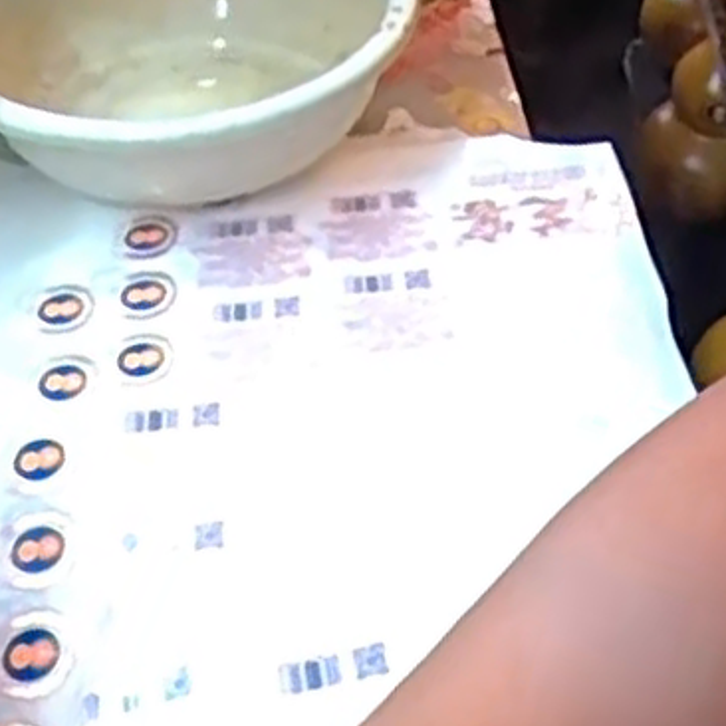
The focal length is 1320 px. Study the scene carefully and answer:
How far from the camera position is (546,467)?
459mm

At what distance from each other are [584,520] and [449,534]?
0.167m

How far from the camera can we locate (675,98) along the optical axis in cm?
95.3

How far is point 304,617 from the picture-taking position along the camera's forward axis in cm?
41.7

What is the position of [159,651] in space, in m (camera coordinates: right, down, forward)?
(-0.062, 0.088, 0.414)

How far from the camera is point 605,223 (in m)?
0.530

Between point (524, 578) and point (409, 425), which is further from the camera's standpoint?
point (409, 425)

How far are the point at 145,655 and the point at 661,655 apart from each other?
0.678 ft

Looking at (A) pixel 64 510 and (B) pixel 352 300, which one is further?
(B) pixel 352 300

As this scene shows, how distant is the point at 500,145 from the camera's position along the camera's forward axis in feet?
1.876

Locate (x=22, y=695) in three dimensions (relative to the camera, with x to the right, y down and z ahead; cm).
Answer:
(-10.1, 9.9, 40.8)

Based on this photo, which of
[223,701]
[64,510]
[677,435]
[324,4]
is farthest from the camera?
[324,4]

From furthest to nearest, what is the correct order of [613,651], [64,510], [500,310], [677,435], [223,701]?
[500,310]
[64,510]
[223,701]
[677,435]
[613,651]

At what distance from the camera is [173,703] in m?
0.404

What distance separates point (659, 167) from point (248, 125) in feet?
1.775

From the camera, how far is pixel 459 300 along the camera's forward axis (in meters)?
0.505

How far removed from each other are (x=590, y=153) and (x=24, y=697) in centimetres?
31.4

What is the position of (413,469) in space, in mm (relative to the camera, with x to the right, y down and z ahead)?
(17, 36, 454)

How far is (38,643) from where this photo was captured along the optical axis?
417 mm

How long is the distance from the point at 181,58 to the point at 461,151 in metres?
0.145

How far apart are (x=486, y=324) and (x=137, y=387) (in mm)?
130

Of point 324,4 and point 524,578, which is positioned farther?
point 324,4

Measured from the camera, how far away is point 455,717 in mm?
235
